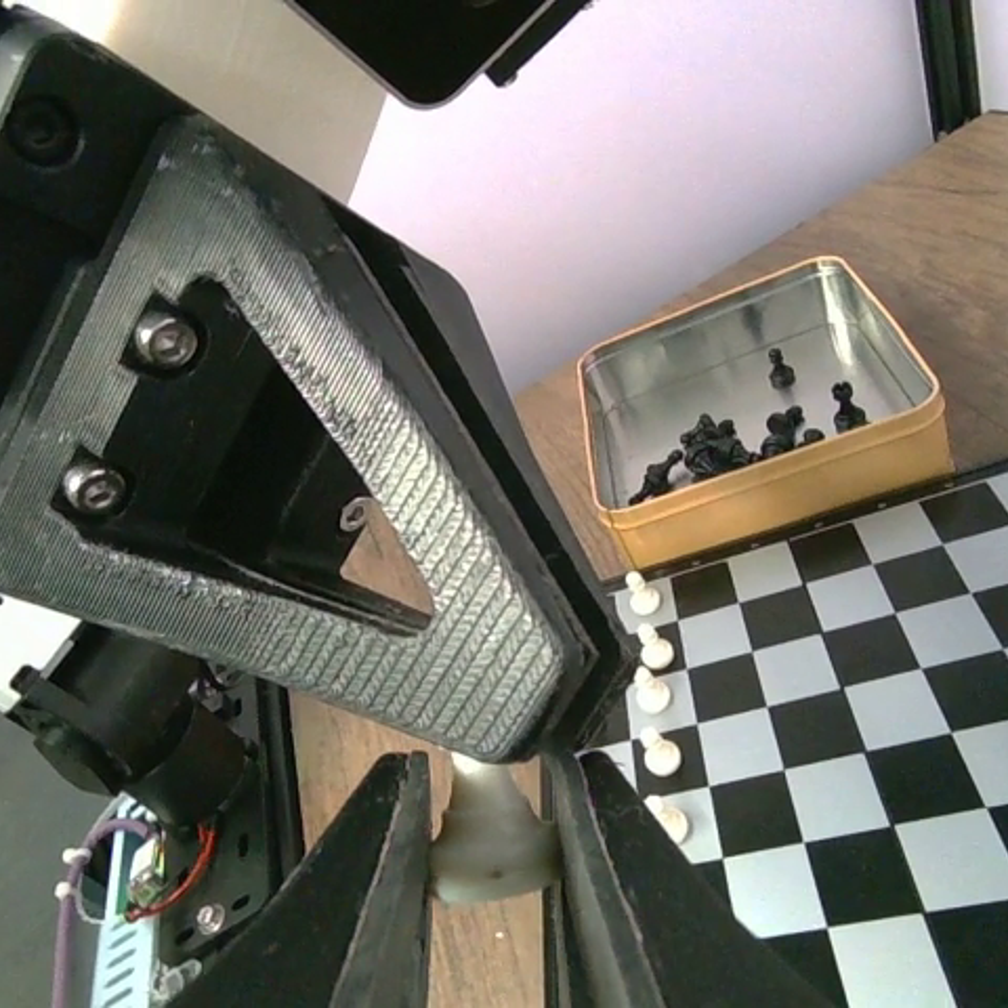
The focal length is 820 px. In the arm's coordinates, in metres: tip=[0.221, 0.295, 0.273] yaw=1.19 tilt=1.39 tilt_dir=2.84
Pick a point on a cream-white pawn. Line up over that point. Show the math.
Cream-white pawn: pixel (662, 757)
Where the gripper would land: (492, 799)
Gap right in the image ≈ -0.021 m (measured parallel to the ground, though from here the point appears right of the landing spot)
Gap up in the image ≈ 0.168 m
Image right, in the arm's axes = (cos(yaw), sin(yaw)) = (cos(1.19), sin(1.19)) = (0.372, 0.928)
Image up, in the arm's axes = (-sin(yaw), cos(yaw)) = (-0.928, 0.372)
Move = gap right × image right + gap up × image up = -0.021 × (0.372, 0.928) + 0.168 × (-0.928, 0.372) = (-0.164, 0.043) m
Target = tip + move = (0.221, 0.295) + (-0.164, 0.043) = (0.057, 0.338) m
Length of the move = √((-0.164)² + 0.043²) = 0.170 m
Lined up before the move (within 0.02 m)? 0.170 ≥ 0.02, so no
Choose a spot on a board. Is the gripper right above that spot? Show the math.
Board: pixel (910, 719)
Where the gripper would land: (492, 799)
Gap right in the image ≈ 0.079 m
Gap up in the image ≈ 0.157 m
Image right, in the arm's axes = (cos(yaw), sin(yaw)) = (cos(1.19), sin(1.19)) = (0.372, 0.928)
Image up, in the arm's axes = (-sin(yaw), cos(yaw)) = (-0.928, 0.372)
Move = gap right × image right + gap up × image up = 0.079 × (0.372, 0.928) + 0.157 × (-0.928, 0.372) = (-0.116, 0.132) m
Target = tip + move = (0.221, 0.295) + (-0.116, 0.132) = (0.105, 0.427) m
Length of the move = √((-0.116)² + 0.132²) = 0.176 m
Lined up (within 0.02 m)? 0.176 ≥ 0.02, so no
